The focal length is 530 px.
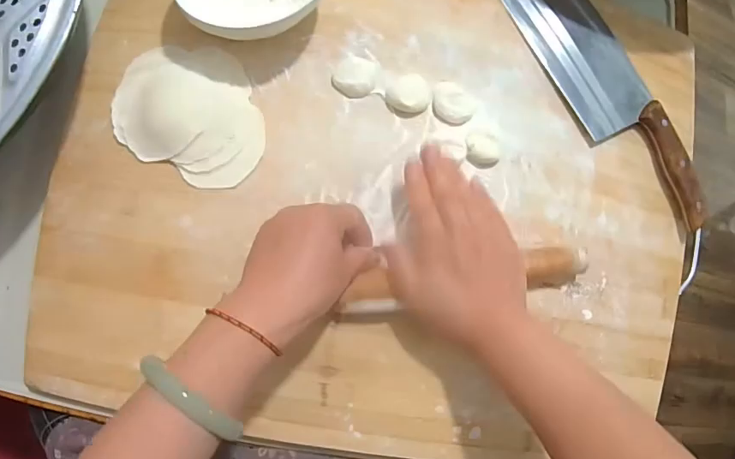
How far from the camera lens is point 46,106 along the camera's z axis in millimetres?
415

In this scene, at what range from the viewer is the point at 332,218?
0.348 metres

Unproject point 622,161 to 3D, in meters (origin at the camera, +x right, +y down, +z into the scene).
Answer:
(0.240, -0.072, 0.461)

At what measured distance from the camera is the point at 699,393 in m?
1.013

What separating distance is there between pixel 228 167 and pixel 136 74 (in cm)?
11.9

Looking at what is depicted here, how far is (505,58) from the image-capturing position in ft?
1.492

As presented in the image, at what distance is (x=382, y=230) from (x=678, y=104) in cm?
34.1

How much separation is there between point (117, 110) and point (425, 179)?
26.0 cm

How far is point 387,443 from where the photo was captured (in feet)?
1.329

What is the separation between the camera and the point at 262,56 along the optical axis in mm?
425

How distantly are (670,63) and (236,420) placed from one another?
20.70 inches

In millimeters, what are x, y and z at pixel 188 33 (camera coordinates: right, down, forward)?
(-156, -175, 422)

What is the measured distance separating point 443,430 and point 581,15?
1.711ft

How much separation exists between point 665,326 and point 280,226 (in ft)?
1.211

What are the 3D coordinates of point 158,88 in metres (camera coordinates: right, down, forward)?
(-0.172, -0.121, 0.402)

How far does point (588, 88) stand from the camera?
0.455 metres

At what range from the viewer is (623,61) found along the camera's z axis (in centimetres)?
46.4

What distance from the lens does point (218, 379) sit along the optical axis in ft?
0.909
